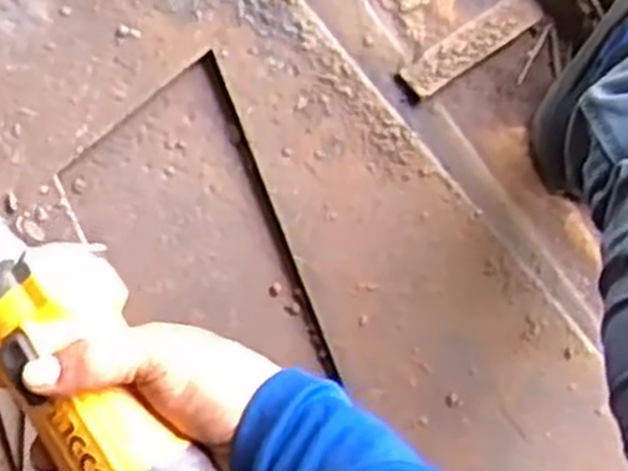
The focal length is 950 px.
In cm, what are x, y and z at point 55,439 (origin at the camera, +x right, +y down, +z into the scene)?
(-11.5, 9.1, 41.9)

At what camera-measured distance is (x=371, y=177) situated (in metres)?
0.64

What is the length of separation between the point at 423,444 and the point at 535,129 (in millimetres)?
235

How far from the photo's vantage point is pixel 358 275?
25.12 inches

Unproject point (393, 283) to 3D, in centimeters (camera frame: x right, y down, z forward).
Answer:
(5.3, 3.2, 64.1)

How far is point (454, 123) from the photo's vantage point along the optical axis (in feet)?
2.20

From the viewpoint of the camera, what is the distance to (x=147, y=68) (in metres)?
0.62

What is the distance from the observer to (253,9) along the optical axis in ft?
2.07

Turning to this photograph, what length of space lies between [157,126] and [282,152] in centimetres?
8.6

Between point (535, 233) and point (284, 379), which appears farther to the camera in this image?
point (535, 233)

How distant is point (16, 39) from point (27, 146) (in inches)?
2.77

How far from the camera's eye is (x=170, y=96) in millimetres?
634

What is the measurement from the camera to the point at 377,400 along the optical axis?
63.9 centimetres

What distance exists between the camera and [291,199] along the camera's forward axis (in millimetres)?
631

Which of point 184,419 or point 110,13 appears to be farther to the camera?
point 110,13

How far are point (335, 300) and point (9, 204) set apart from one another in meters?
0.22

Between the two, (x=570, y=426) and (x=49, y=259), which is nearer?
(x=49, y=259)

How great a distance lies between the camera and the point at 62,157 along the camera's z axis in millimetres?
620

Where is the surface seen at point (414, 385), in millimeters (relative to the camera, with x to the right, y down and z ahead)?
(67, 100, 641)

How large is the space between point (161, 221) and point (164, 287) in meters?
0.04

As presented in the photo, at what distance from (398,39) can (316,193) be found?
0.424ft
